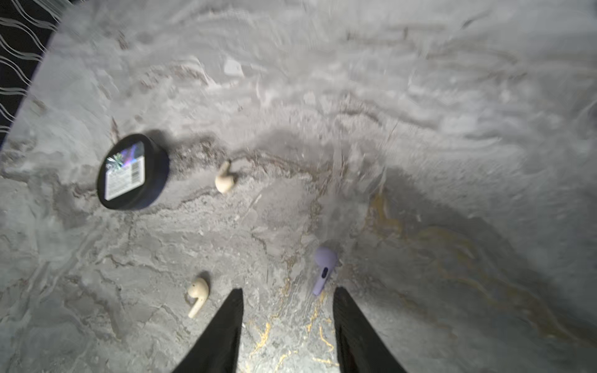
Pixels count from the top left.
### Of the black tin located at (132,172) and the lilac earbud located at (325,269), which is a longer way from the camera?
The black tin.

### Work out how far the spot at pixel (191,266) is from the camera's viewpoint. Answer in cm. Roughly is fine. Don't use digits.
Twenty centimetres.

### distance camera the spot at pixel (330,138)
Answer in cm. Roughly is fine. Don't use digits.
Nineteen centimetres.

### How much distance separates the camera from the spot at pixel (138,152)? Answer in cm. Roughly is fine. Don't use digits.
Twenty-three centimetres.

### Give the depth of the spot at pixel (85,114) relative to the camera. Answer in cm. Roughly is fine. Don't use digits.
Thirty-two centimetres.

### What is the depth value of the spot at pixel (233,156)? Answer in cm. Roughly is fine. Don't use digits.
Twenty-two centimetres.

